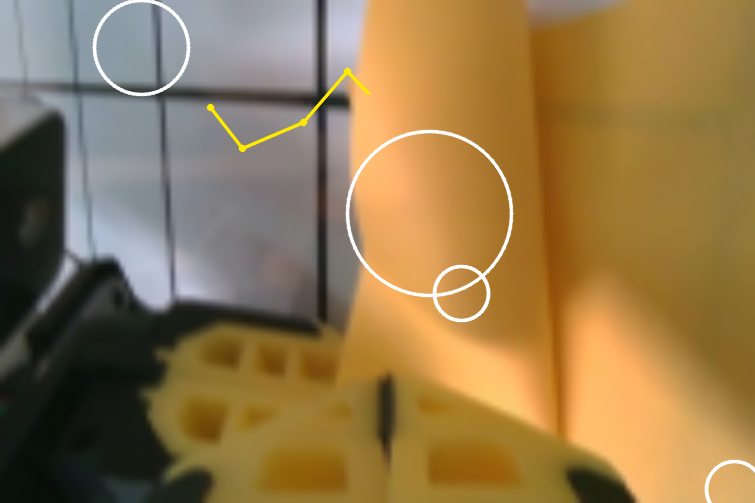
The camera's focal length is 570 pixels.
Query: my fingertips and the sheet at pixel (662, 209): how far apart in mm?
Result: ~57 mm
